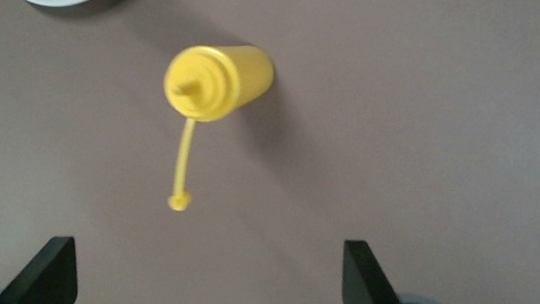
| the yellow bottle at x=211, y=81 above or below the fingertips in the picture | above |
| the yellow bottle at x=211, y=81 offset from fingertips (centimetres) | 0.8 left, 4.8 up, 11.7 forward |
